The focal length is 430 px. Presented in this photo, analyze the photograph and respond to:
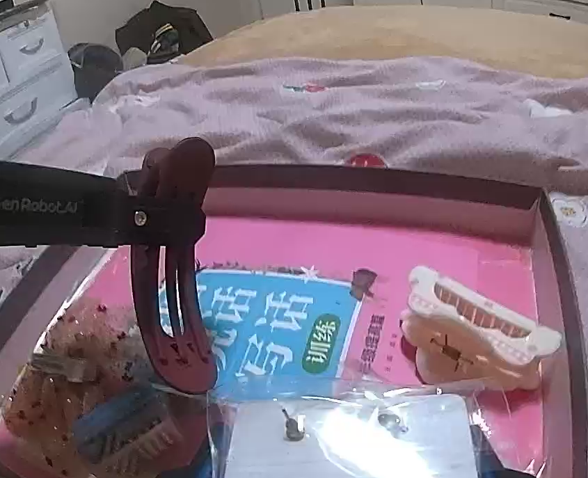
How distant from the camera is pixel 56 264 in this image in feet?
0.87

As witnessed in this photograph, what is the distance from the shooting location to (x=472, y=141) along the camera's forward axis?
301 mm

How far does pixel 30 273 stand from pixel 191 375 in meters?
0.16

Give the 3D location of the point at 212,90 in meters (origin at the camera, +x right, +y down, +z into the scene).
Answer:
(-0.115, -0.209, 0.563)

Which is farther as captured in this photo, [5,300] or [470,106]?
[470,106]

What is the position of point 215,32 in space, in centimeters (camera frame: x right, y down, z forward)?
(-59.1, -151.0, 280.3)

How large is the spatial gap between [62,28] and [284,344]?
2146 mm

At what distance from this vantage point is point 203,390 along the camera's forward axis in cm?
16.3

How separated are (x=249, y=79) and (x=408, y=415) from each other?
0.56m

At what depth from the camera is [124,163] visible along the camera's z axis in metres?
0.39

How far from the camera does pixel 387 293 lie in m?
0.22

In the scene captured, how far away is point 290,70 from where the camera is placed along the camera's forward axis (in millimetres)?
585

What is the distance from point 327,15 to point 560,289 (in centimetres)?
134.2

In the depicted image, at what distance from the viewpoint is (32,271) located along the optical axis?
0.812 ft

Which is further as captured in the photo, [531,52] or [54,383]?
[531,52]

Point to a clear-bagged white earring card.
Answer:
(351, 468)

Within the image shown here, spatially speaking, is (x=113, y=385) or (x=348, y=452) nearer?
(x=348, y=452)

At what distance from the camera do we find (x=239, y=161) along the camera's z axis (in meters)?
0.38
